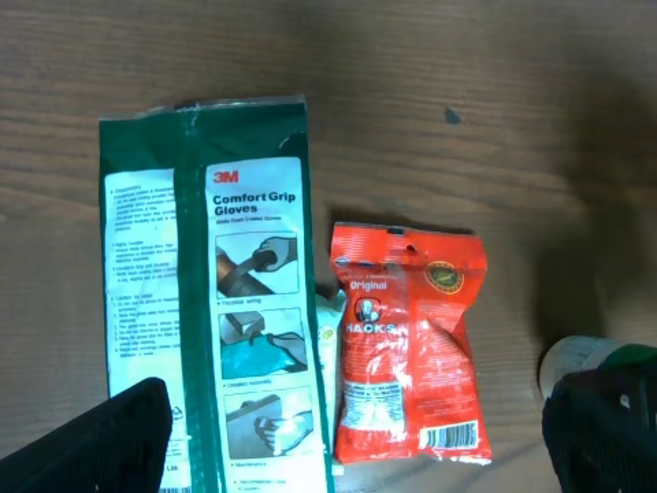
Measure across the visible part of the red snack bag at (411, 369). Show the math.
True span ~ 15.3 cm
Opposite edges: (408, 229), (413, 455)
Span in the image = sqrt((413 - 408)**2 + (455 - 229)**2) = 226 px
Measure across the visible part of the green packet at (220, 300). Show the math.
True span ~ 13.1 cm
Opposite edges: (106, 309), (313, 294)
Span in the image = sqrt((313 - 106)**2 + (309 - 294)**2) = 208 px
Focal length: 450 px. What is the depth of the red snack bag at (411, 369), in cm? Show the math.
Distance = focal length * true span / span in the image = 450 * 15.3 / 226 = 30.5 cm
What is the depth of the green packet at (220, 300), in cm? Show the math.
Distance = focal length * true span / span in the image = 450 * 13.1 / 208 = 28.3 cm
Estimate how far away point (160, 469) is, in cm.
9.9
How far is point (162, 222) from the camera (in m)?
0.278
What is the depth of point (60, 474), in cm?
6.5
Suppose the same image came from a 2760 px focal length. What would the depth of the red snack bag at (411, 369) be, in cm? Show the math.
Distance = focal length * true span / span in the image = 2760 * 15.3 / 226 = 186.8 cm
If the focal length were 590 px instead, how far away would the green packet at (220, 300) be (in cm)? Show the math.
Distance = focal length * true span / span in the image = 590 * 13.1 / 208 = 37.2 cm
